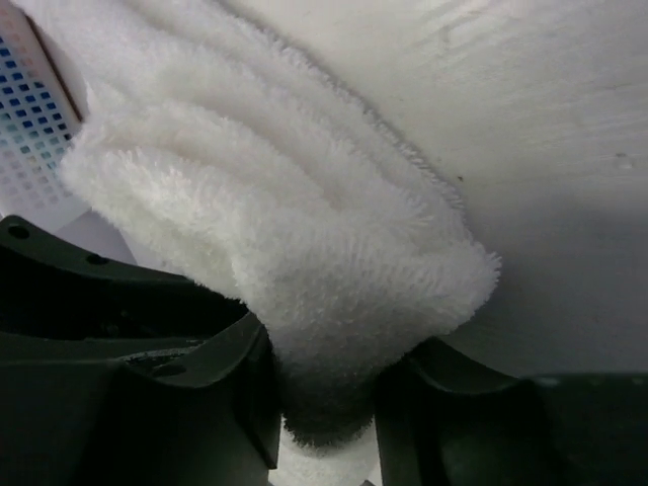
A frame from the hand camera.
**Question:** Camera distance of point (492, 96), in centimeters? Round it.
**Answer:** 8

**Question:** Camera distance of point (229, 354), in centimeters? Round it.
**Answer:** 8

**Question:** Camera distance of point (512, 21), in centimeters? Round it.
**Answer:** 7

